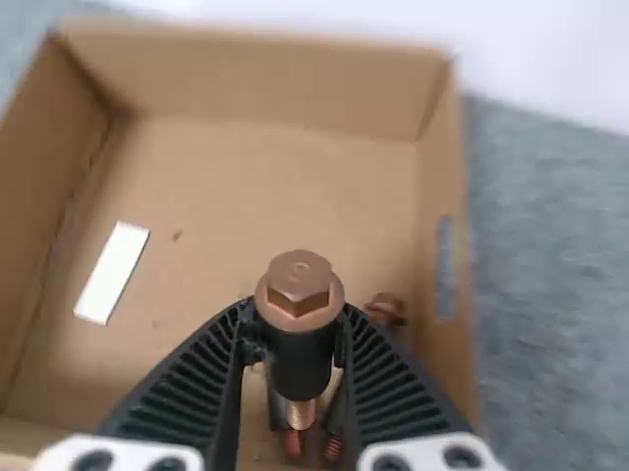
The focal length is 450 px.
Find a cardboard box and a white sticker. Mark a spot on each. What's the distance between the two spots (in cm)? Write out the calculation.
Cardboard box: at (245, 186), depth ≈ 24.8 cm
White sticker: at (111, 272), depth ≈ 22.7 cm
Difference across the image ≈ 7.9 cm
Depth difference = 24.8 - 22.7 = 2.1 cm
Total distance = √(difference across the image² + depth difference²) = √(7.9² + 2.1²) = 8.2 cm
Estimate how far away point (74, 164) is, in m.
0.238
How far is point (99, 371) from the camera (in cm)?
20.9
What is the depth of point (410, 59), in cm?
21.3
